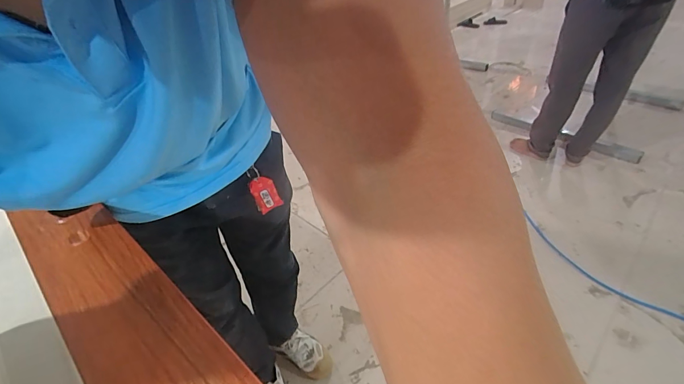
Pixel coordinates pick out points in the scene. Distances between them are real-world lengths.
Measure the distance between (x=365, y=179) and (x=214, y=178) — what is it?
0.513 meters

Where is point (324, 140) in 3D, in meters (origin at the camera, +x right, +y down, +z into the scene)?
(-0.006, -0.018, 0.120)

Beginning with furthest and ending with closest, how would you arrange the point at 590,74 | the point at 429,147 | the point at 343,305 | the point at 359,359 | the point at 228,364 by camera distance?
the point at 590,74 > the point at 343,305 > the point at 359,359 > the point at 228,364 > the point at 429,147

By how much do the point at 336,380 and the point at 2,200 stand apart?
0.996m

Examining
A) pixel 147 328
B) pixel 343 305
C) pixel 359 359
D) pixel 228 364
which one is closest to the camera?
pixel 228 364

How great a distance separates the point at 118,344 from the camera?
319 mm

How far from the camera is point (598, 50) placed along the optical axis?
1.306 metres

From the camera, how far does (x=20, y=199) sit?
30.1 cm

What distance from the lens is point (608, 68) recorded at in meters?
1.355

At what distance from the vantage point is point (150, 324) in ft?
1.090

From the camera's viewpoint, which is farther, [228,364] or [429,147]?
[228,364]

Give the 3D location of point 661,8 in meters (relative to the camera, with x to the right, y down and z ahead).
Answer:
(1.033, -0.595, 1.102)

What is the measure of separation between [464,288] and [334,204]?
57 millimetres

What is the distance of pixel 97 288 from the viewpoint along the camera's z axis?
0.374m

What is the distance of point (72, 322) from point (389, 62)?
409 mm

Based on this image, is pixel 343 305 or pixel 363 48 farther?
pixel 343 305

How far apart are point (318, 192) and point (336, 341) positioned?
1.150 meters

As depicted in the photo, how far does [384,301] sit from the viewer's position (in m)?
0.114

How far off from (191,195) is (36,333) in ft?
0.881

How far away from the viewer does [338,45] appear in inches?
4.41

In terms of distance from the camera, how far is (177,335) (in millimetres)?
321

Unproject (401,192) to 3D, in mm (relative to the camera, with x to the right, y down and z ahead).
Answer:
(18, 0, 104)

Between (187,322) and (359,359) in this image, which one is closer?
(187,322)
